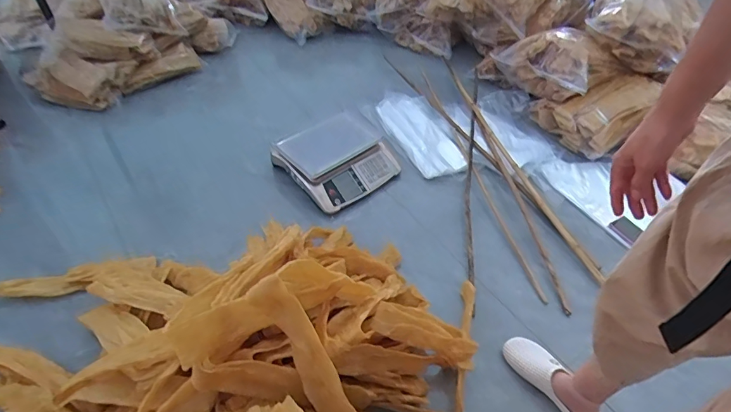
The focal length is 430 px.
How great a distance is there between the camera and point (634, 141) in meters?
0.510

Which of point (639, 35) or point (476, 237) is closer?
point (476, 237)

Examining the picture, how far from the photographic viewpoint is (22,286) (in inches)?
43.25

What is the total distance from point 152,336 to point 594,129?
144.5cm

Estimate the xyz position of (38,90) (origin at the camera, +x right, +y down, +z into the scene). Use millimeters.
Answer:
(-1279, -452, 1701)

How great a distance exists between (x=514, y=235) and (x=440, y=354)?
0.493 metres

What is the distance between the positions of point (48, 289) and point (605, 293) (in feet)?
4.182

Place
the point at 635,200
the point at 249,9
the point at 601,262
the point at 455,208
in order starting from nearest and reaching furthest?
1. the point at 635,200
2. the point at 601,262
3. the point at 455,208
4. the point at 249,9

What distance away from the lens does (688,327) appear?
43.0 cm

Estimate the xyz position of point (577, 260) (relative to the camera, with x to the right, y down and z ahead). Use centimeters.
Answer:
(60.3, 15.4, 123.7)

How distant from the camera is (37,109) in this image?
1703 millimetres

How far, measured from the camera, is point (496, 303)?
3.762ft

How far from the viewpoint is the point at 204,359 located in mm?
748

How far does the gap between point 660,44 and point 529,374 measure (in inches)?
47.18

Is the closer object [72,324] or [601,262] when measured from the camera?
[72,324]

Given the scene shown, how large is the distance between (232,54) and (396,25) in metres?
0.751

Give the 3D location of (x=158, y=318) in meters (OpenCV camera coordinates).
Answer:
(-0.480, 0.260, 1.007)

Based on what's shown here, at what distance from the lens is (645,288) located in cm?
63.7

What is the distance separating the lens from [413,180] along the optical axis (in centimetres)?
143.7

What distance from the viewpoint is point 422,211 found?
1388mm

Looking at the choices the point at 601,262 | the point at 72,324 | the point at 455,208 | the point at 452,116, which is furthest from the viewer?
the point at 452,116

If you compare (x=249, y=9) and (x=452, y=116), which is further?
(x=249, y=9)

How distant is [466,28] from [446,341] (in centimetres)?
143.0
